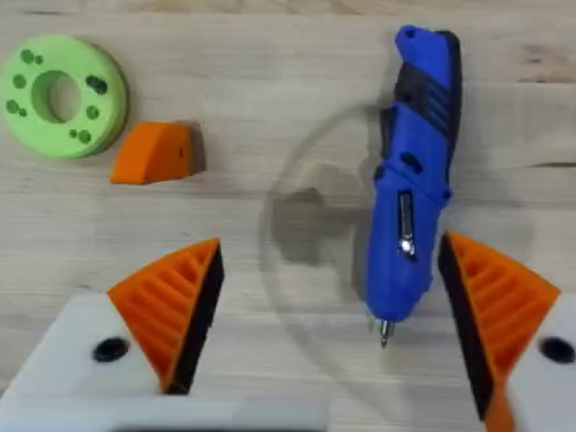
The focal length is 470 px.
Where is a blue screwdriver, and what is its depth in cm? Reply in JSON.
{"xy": [420, 122], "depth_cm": 31.6}
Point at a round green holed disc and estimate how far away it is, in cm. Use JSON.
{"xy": [51, 57], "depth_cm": 34.0}
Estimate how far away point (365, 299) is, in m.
0.343
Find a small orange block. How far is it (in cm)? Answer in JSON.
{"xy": [154, 153], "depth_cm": 29.6}
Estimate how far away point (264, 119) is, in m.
0.358
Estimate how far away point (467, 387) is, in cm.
38.1
